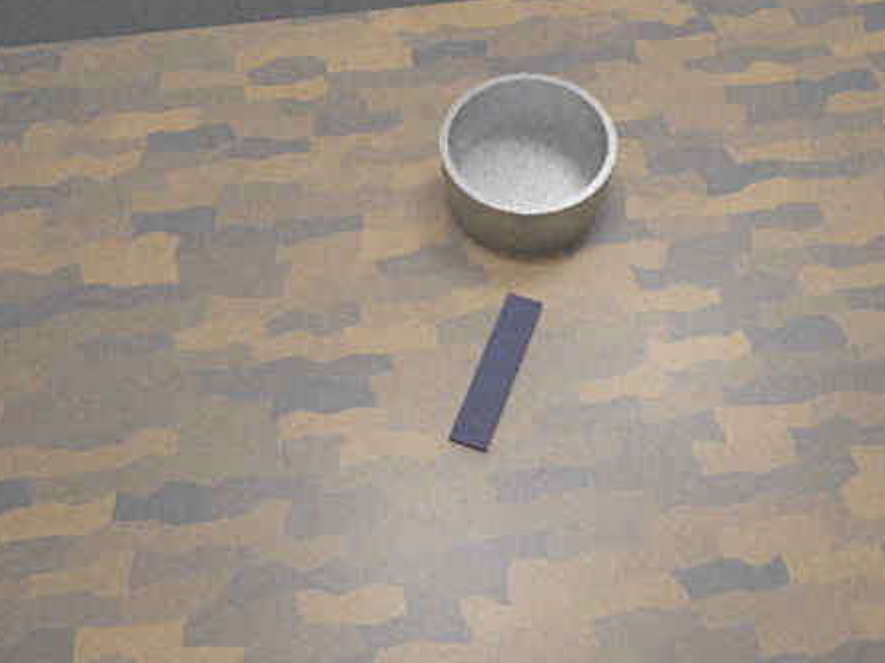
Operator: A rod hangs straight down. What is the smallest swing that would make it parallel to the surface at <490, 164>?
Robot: ~90 degrees.
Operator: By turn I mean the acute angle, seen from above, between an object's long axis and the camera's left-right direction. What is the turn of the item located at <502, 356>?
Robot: ~68 degrees.
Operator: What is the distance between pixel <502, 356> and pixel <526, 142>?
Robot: ~4 inches.
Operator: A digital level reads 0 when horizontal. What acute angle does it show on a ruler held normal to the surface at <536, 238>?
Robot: ~5 degrees.
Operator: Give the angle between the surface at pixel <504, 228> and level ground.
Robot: ~87 degrees.
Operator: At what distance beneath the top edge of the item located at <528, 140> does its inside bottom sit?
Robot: ~1 inch.
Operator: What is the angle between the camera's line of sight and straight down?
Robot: ~27 degrees.
